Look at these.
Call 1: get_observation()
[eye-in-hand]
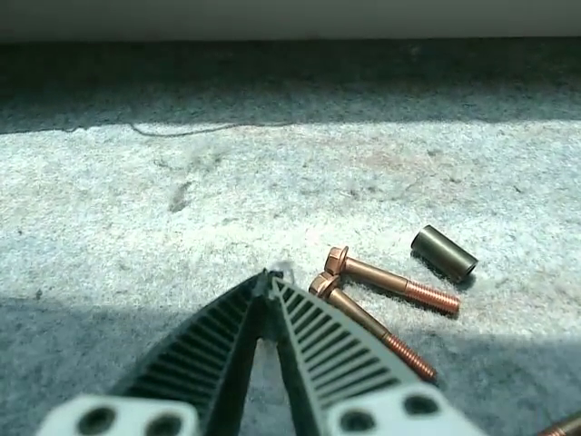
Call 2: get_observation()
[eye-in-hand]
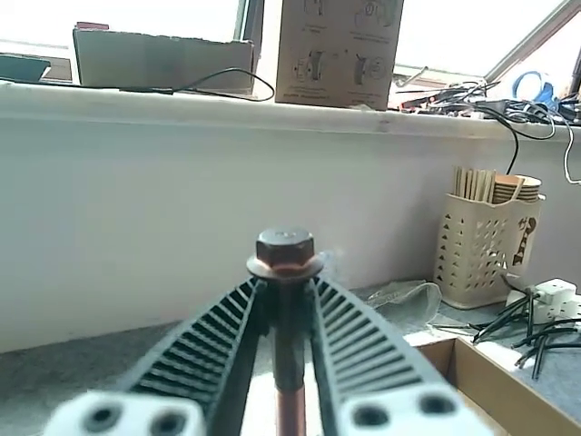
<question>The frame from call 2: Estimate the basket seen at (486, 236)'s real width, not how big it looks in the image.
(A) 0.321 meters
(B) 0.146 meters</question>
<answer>(B)</answer>
